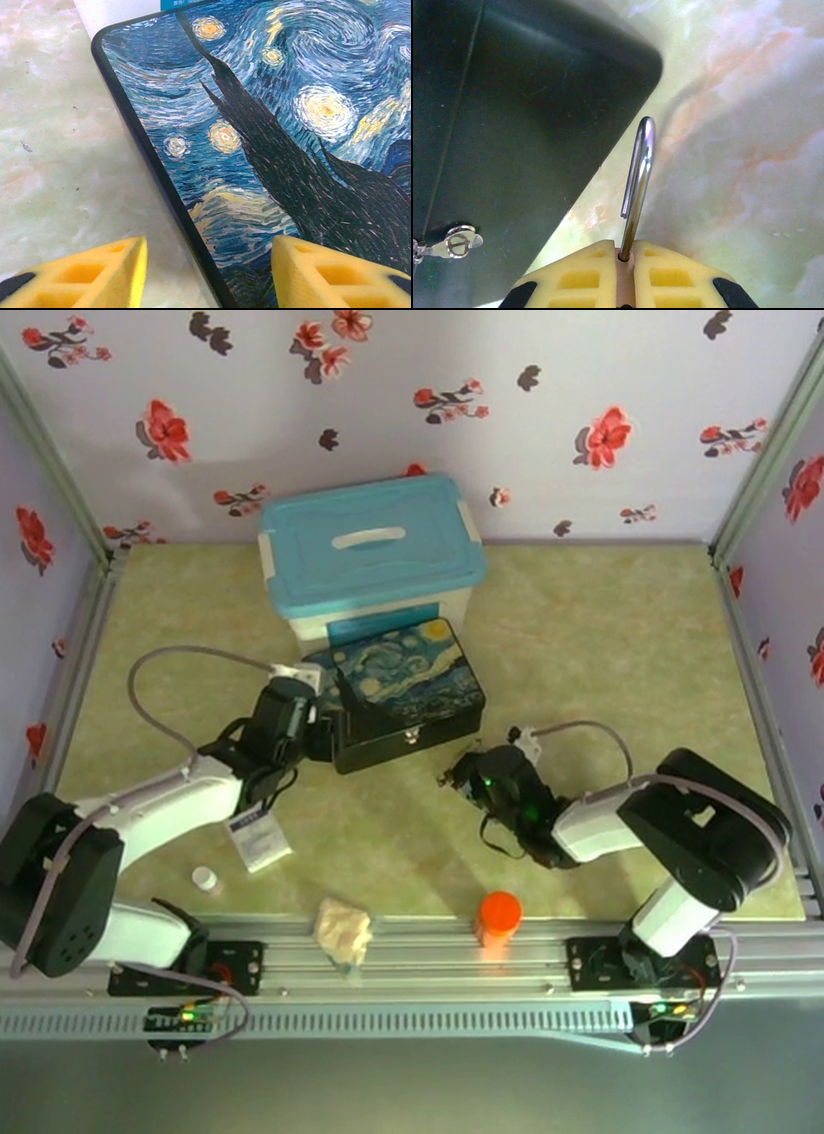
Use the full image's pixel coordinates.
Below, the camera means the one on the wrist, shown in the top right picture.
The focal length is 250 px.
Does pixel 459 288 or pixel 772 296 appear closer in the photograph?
pixel 772 296

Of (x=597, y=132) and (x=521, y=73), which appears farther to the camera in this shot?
(x=597, y=132)

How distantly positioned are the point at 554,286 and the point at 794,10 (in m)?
0.102

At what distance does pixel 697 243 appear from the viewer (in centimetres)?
8.9

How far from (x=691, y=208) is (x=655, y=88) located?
5.3 centimetres

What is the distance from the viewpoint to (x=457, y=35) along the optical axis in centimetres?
6.3

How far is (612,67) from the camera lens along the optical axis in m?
0.087

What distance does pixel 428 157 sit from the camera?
0.287ft

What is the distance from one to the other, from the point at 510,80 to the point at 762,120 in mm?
78

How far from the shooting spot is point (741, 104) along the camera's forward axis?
0.082m

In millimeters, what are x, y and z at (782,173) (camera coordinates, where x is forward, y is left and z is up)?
(72, -47, -6)

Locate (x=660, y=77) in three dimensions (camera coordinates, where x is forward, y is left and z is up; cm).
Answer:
(10.7, -1.7, 3.3)

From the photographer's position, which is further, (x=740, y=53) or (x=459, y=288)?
(x=459, y=288)

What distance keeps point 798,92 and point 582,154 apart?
3.35 inches

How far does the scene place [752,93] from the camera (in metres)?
0.080

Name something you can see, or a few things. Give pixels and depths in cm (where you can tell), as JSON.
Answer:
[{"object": "small metal clasp", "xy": [454, 243], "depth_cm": 12.3}, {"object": "table", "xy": [747, 160], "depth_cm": 7.9}, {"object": "box", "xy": [509, 96]}]

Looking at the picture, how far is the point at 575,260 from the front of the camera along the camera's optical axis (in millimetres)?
75

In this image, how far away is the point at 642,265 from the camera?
0.071 metres
